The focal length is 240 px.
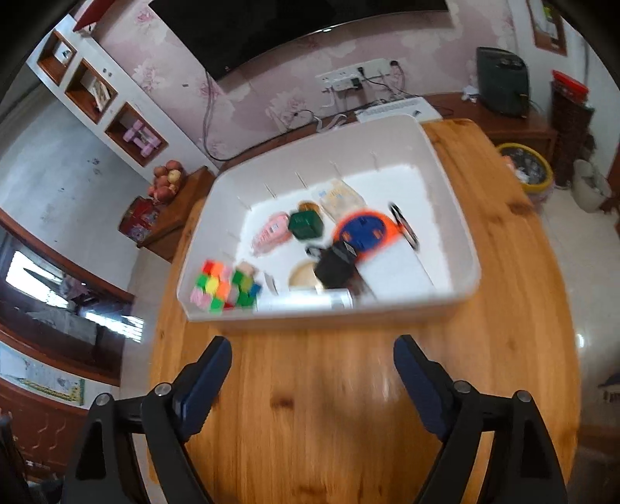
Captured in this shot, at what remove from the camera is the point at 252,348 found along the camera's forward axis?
0.932 ft

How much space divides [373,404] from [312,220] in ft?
0.716

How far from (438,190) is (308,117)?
1069 millimetres

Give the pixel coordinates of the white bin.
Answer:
[329,316]

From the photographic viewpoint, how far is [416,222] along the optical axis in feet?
0.857

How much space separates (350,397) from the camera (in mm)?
213

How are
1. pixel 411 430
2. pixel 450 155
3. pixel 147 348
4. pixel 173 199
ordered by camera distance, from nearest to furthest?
pixel 411 430, pixel 450 155, pixel 173 199, pixel 147 348

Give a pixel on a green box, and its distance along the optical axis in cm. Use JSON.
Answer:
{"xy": [306, 225], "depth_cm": 28.7}

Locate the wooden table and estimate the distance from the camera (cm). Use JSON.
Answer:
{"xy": [348, 407], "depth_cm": 20.9}

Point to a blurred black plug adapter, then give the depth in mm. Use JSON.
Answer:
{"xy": [335, 265], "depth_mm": 213}

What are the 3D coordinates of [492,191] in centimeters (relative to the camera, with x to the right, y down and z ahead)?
(23.2, -10.7, 23.3)

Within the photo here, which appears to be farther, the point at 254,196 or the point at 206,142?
the point at 206,142

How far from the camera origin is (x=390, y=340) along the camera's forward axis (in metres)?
0.222

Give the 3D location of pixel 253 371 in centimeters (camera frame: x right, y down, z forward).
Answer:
(-7.4, 11.9, 26.9)

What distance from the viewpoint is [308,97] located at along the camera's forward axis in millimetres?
899

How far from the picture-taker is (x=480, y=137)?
273 millimetres

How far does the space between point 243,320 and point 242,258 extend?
161mm

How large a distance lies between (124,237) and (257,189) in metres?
2.280

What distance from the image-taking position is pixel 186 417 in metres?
0.060

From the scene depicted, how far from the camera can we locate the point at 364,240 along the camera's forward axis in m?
0.240

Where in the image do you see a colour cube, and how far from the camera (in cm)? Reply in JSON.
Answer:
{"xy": [223, 289], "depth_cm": 23.9}

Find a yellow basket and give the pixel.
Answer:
(525, 170)

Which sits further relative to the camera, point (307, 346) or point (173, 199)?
point (173, 199)
